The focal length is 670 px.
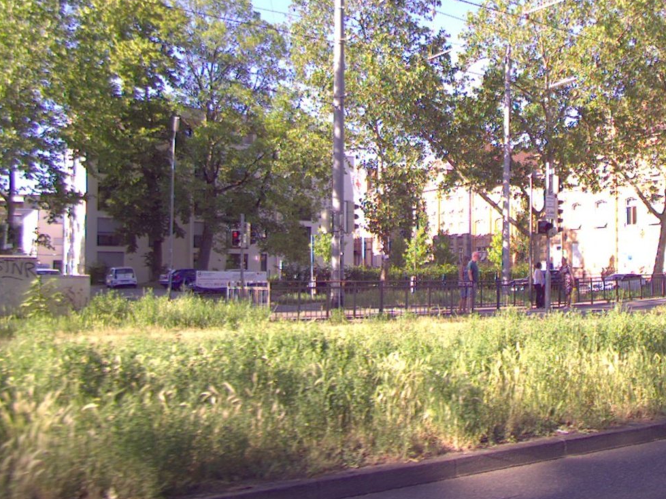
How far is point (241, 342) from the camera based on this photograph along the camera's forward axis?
222 inches

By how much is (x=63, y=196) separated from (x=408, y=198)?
536 inches

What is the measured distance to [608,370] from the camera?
6260 mm

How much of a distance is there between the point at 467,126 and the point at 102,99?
1772 cm

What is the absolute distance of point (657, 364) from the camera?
6.62 meters

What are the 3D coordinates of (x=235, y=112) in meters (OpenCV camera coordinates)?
(-7.22, -10.05, 52.77)

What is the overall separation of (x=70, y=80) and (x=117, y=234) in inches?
1590

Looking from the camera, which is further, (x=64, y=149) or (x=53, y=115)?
(x=64, y=149)

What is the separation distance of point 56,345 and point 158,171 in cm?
5192

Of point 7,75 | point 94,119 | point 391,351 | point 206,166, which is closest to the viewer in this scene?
point 391,351

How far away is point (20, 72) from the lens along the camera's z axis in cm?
2132

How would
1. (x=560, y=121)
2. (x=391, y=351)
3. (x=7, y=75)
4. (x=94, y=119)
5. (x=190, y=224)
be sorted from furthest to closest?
(x=190, y=224), (x=560, y=121), (x=94, y=119), (x=7, y=75), (x=391, y=351)

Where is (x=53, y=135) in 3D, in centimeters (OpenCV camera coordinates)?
(-915, -365, 2392)

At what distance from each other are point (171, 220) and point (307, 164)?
87.8 feet

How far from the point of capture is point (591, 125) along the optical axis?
43.3 m

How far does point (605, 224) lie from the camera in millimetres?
64210

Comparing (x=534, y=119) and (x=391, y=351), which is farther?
(x=534, y=119)

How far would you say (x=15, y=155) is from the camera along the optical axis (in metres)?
21.4

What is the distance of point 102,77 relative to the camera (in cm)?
2333

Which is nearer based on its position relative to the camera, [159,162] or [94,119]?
[94,119]

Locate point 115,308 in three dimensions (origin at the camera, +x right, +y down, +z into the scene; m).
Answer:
(-4.08, 1.09, 13.60)

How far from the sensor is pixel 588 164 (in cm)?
3482

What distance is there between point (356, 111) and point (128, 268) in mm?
26935
